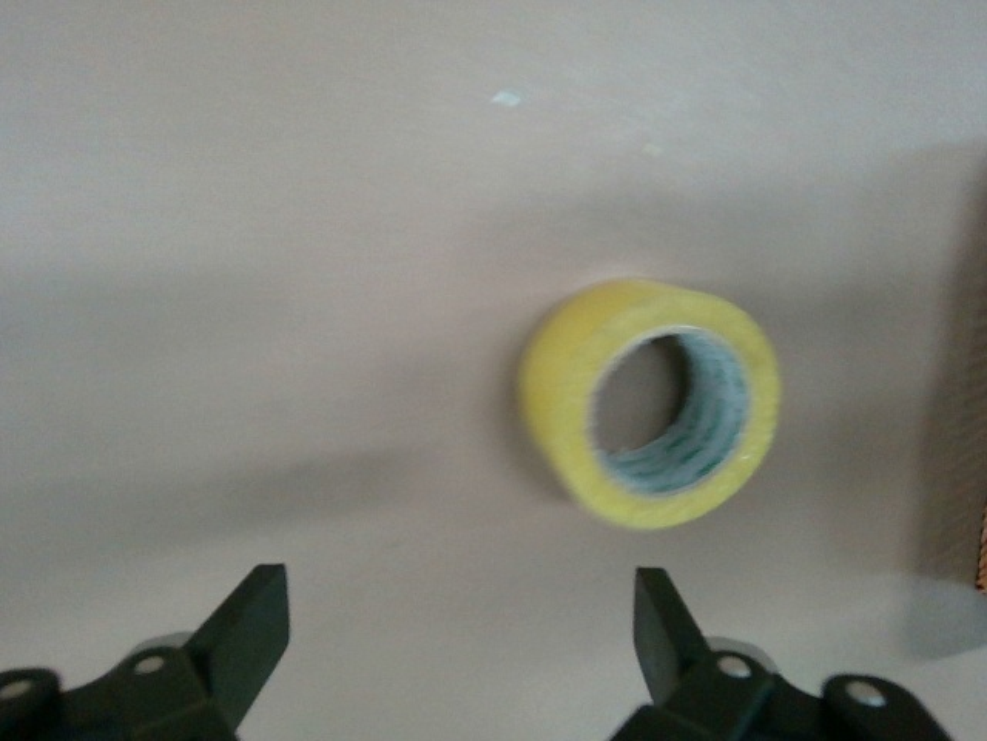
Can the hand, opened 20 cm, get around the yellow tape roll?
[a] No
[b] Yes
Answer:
[b]
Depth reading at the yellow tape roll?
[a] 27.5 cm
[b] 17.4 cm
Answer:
[a]
